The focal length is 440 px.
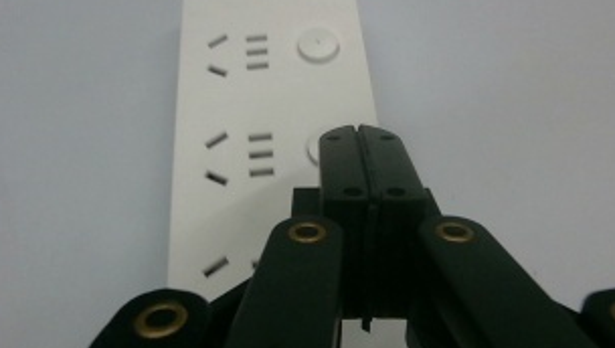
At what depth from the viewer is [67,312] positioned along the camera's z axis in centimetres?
15.6

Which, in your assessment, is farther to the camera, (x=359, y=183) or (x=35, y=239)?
(x=35, y=239)

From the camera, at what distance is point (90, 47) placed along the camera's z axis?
210 mm

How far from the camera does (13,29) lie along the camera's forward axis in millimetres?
220

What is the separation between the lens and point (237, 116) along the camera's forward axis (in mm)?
154

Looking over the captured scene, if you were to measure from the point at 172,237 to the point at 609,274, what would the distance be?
0.149 meters

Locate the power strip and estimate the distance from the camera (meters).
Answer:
[272,94], 0.157 meters

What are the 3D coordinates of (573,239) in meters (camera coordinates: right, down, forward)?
(0.097, 0.024, 0.154)

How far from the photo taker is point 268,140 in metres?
0.149

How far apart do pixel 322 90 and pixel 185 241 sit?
6.9cm

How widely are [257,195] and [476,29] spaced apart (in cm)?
13.3

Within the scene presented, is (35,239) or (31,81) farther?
(31,81)

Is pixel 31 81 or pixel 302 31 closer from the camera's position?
pixel 302 31

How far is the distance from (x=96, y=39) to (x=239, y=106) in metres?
0.102

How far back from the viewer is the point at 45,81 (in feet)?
0.666

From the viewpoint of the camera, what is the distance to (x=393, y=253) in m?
0.082

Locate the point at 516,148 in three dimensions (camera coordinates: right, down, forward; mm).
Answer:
(84, -10, 172)

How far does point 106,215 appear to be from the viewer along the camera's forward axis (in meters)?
0.171
